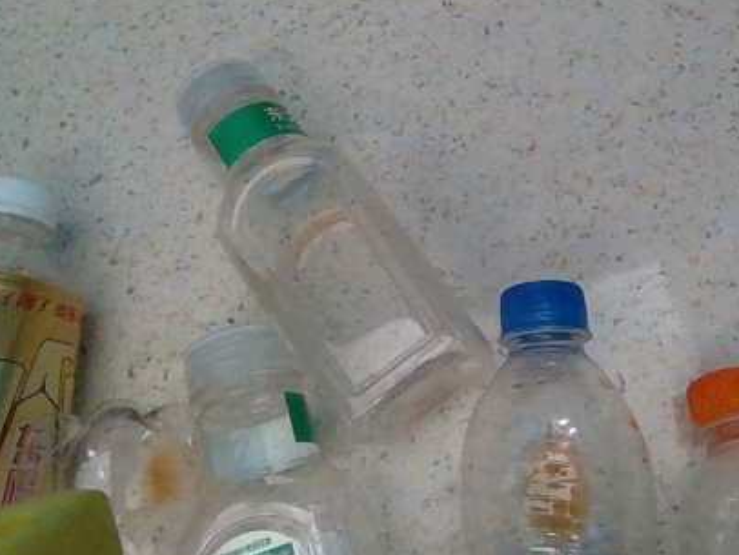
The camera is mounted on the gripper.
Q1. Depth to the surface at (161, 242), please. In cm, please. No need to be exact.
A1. 33cm, roughly.

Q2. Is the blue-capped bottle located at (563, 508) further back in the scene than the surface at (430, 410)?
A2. No

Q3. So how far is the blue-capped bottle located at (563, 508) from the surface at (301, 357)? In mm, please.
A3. ~98mm

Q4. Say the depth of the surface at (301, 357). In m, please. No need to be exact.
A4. The camera is 0.24m from the surface at (301, 357).

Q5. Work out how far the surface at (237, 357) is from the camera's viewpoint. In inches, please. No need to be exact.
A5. 10in or so.

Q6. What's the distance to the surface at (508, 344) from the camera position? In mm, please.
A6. I'd say 243mm.

